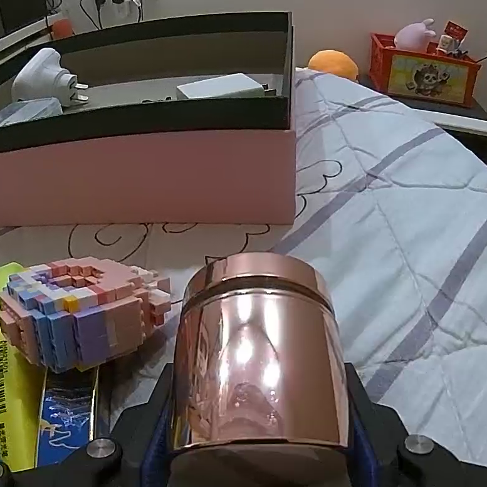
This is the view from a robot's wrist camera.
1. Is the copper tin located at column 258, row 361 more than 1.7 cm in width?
Yes
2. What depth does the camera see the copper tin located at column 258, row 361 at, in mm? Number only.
86
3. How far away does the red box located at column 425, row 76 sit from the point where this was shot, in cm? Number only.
96.1
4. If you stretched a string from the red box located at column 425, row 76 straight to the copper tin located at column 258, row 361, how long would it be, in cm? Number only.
118.6
